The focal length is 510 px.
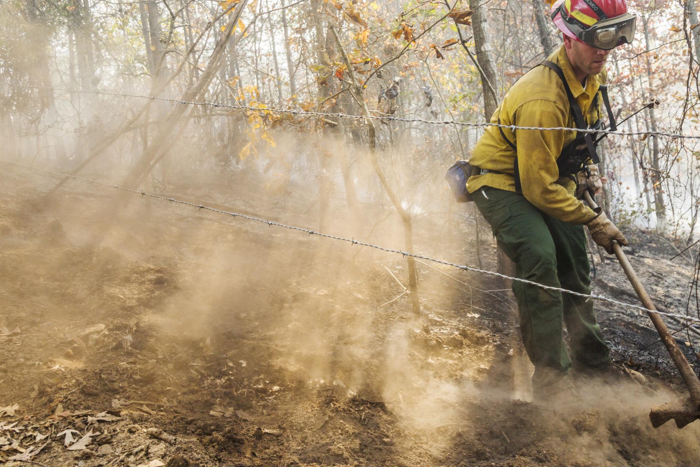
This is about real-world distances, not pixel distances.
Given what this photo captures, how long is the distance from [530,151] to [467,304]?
2750 mm

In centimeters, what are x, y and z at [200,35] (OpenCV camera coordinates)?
(-176, -234, 604)

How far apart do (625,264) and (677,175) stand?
1.09 meters

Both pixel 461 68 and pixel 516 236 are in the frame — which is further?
pixel 461 68

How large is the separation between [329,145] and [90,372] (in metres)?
5.06

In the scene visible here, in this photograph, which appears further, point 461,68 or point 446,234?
point 461,68

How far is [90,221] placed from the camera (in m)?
6.39

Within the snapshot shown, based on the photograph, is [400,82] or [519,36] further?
[519,36]

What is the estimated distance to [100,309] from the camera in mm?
4263

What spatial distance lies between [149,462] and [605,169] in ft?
32.2

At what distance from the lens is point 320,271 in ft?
20.0

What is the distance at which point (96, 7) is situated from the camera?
486 inches

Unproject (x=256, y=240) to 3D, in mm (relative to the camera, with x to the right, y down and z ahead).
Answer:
(-1290, 96, 7076)

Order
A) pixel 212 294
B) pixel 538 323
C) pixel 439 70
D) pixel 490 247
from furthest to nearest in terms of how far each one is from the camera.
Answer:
pixel 439 70, pixel 490 247, pixel 212 294, pixel 538 323

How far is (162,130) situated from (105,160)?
7.55 metres

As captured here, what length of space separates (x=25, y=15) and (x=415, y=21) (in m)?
6.98

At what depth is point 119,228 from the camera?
20.9 ft

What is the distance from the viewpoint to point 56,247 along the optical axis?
5418 millimetres

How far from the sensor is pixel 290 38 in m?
7.73

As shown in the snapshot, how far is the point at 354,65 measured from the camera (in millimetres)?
5438

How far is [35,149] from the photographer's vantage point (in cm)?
1915

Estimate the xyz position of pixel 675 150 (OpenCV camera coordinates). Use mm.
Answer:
(2139, -544, 3248)

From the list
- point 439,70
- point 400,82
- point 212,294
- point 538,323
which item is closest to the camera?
point 538,323
